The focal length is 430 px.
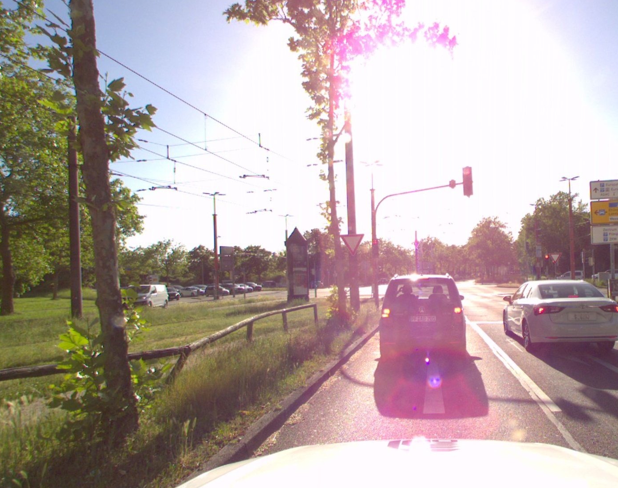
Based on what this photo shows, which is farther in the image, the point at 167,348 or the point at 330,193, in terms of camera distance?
the point at 330,193

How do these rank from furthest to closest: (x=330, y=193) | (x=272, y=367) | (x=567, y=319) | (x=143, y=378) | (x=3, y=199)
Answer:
(x=3, y=199)
(x=330, y=193)
(x=567, y=319)
(x=272, y=367)
(x=143, y=378)

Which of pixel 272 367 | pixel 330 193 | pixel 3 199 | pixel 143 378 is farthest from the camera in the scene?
pixel 3 199

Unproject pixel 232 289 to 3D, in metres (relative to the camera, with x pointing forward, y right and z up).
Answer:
(58.42, -9.00, -5.84)

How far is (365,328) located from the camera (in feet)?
39.0

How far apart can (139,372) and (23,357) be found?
7106mm

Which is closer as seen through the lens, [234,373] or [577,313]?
[234,373]

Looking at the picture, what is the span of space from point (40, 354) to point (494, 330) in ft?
34.7

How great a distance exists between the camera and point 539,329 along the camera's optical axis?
7384mm

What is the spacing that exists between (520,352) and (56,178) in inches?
1079

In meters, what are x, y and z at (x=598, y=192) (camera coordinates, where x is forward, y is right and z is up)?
(19.40, 14.66, 2.76)

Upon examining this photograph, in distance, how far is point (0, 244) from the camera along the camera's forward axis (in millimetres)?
37443

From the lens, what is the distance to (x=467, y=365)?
701cm

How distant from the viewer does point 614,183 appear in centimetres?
1910

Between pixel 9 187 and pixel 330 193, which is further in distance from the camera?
pixel 9 187

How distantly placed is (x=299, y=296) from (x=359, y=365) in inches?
930

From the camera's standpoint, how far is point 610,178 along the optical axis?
764 inches

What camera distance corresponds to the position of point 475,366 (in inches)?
268

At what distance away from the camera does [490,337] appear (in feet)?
32.8

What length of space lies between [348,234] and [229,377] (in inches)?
382

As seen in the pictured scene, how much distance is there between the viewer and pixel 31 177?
2600cm

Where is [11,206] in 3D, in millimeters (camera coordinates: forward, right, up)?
(29766, -16234, 1917)

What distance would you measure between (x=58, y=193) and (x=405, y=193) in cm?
2349
